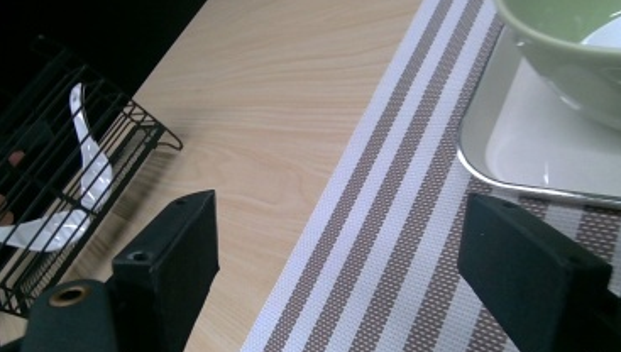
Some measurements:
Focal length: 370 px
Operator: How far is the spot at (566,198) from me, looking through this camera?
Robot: 13.8 centimetres.
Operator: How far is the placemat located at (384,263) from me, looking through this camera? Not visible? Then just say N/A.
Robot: 17.5 centimetres.
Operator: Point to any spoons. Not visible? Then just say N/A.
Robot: (85,176)
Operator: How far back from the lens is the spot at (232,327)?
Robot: 20.7 centimetres.
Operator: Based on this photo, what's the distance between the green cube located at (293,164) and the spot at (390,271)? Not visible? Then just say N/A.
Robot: N/A
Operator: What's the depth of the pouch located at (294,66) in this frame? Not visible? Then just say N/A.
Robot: N/A
